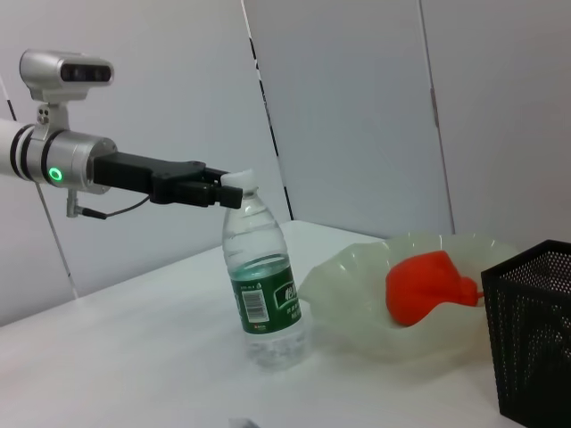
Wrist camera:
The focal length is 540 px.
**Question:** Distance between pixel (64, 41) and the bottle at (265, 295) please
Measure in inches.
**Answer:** 22.5 inches.

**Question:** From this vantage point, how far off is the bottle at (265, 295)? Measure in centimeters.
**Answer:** 49.5 centimeters.

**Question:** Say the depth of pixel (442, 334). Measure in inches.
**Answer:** 17.8 inches.

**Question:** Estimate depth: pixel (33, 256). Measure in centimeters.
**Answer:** 85.0 centimeters.

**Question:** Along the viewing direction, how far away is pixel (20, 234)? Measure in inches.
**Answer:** 33.0 inches.

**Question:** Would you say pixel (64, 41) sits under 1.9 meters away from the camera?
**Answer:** Yes.

